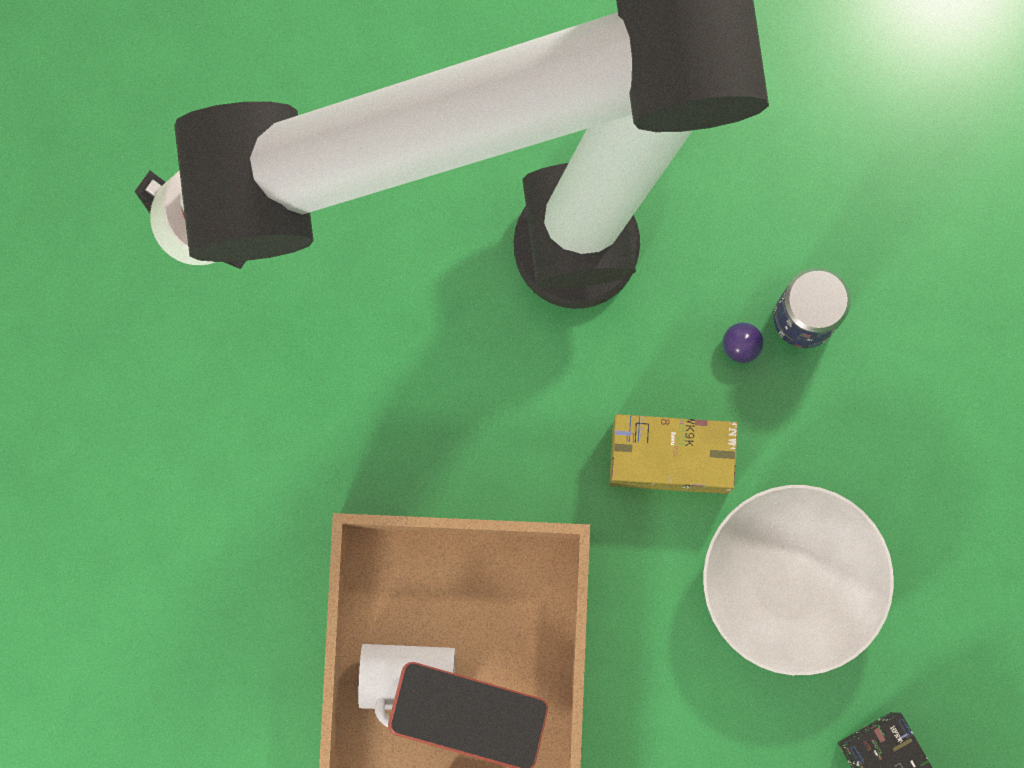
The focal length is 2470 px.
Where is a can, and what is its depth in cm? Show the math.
Position in the image: (812, 307)
Opposite edges: (786, 288), (836, 327)
Size in pixels = √((836 - 786)² + (327 - 288)²) = 63 px
Actual size ≈ 6.4 cm
Distance from the camera = focal length · actual size / size in pixels = 2470 · 6.4 / 63 = 250.9 cm
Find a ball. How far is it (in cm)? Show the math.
Position in the image: (742, 342)
Opposite edges: (722, 342), (763, 342)
Size in pixels = 763 - 722 = 41 px
Actual size ≈ 4.2 cm
Distance from the camera = focal length · actual size / size in pixels = 2470 · 4.2 / 41 = 253.0 cm
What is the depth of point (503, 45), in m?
2.632
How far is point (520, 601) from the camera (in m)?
2.554
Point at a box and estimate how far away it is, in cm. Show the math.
Position in the image: (673, 454)
Opposite edges: (611, 450), (735, 458)
Size in pixels = √((735 - 611)² + (458 - 450)²) = 124 px
Actual size ≈ 12.6 cm
Distance from the camera = focal length · actual size / size in pixels = 2470 · 12.6 / 124 = 251.0 cm
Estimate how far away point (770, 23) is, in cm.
263.4
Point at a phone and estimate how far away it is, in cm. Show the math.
Position in the image: (468, 716)
Opposite edges: (395, 696), (541, 736)
Size in pixels = √((541 - 395)² + (736 - 696)²) = 151 px
Actual size ≈ 15.4 cm
Distance from the camera = focal length · actual size / size in pixels = 2470 · 15.4 / 151 = 251.9 cm
